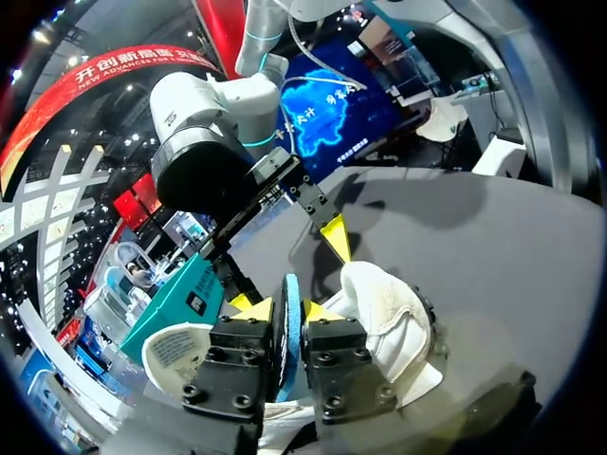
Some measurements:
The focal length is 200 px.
Operator: Would you say point (301, 178) is behind point (327, 357), depth-wise, from the camera's view? Return JSON.
Robot: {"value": true}
Operator: Which sits closer to the camera, point (386, 326) or point (208, 124), in this frame? Return JSON.
Robot: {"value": "point (386, 326)"}
Operator: Length of the straight line joining point (429, 263) and point (386, 326)? Measure in inches. Return JSON.
Robot: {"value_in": 6.2}
Operator: What's the straight distance from point (208, 124) over to point (327, 357)? Measure in inches. Return JSON.
Robot: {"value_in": 8.9}
Operator: How much distance lies between point (396, 96) and point (442, 305), point to point? Measure in inches. Return JSON.
Robot: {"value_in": 190.5}
Operator: quick check: point (396, 96) or point (442, 305) closer to cam? Return JSON.
Robot: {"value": "point (442, 305)"}
